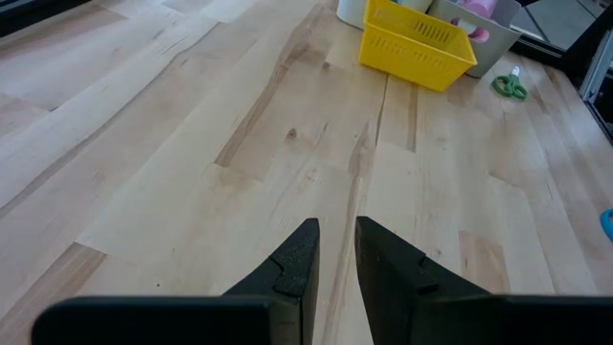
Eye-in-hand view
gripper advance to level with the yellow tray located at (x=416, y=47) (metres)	0.317
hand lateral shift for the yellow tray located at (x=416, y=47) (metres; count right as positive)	0.121
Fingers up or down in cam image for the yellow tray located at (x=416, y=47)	up
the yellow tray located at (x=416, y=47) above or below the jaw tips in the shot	above
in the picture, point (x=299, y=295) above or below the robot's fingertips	below
